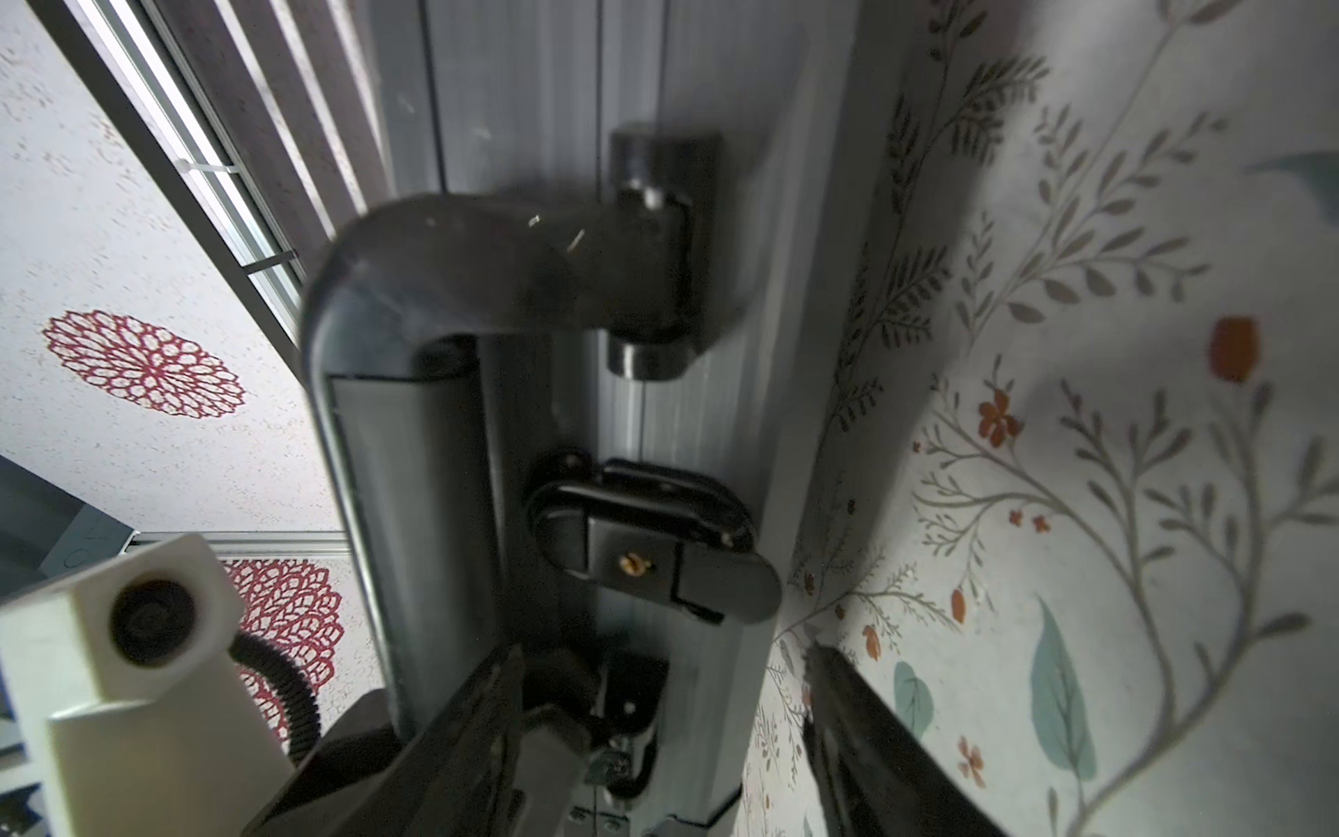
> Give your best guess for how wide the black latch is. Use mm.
29
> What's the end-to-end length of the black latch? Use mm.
55
